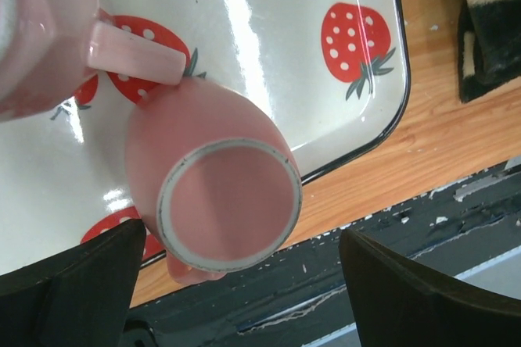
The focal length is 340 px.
Operator: Current distance from fingertips to the pink mug near [212, 171]? No need to be exact.
Robot: 39 millimetres.
